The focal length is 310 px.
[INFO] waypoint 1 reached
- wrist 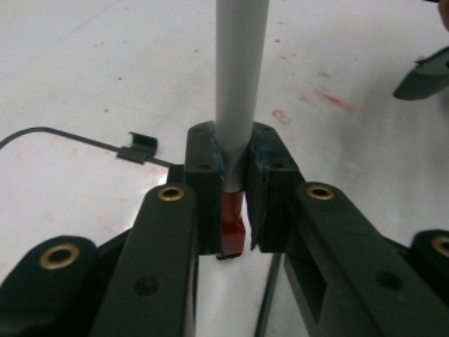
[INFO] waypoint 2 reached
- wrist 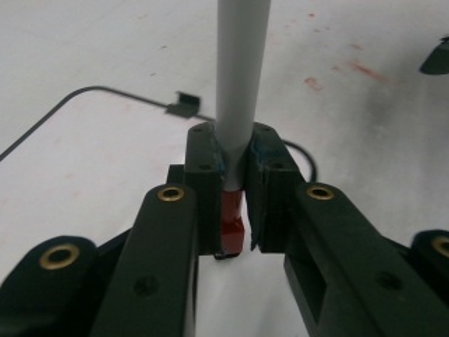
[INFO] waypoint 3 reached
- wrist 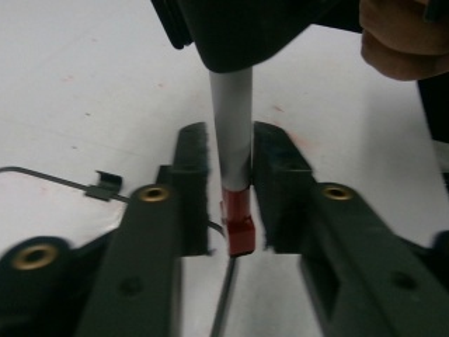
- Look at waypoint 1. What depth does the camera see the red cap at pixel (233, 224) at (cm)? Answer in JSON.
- {"value_cm": 10.9}
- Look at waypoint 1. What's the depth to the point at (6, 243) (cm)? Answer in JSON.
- {"value_cm": 12.9}
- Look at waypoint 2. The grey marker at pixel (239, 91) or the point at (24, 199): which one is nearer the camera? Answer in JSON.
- {"value": "grey marker at pixel (239, 91)"}
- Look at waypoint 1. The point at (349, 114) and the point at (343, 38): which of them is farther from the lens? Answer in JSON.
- {"value": "point at (343, 38)"}
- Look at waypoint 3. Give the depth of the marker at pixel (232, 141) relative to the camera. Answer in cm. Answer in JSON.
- {"value_cm": 9.3}
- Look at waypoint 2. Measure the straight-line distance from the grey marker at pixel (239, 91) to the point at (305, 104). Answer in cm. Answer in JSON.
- {"value_cm": 12.8}
